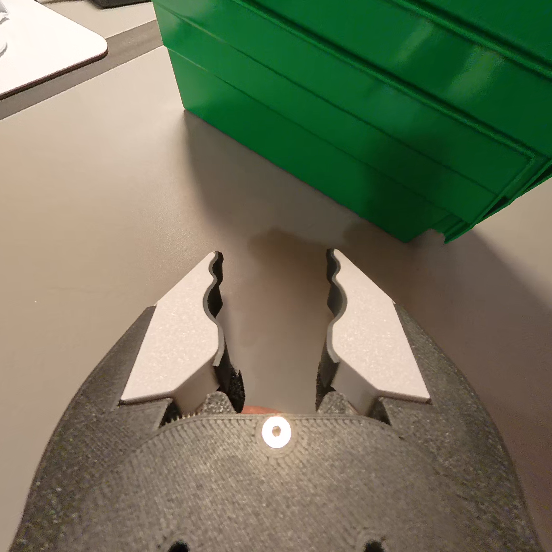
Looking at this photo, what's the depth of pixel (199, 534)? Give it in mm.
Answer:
38 millimetres
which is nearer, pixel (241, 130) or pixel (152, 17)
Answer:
pixel (241, 130)
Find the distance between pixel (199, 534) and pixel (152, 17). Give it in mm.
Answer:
497 millimetres
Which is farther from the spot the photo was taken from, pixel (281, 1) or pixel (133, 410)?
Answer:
pixel (281, 1)
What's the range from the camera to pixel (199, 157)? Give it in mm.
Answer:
218 millimetres
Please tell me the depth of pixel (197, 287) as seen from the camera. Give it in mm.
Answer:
99 millimetres
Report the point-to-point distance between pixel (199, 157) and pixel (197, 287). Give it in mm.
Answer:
170 millimetres
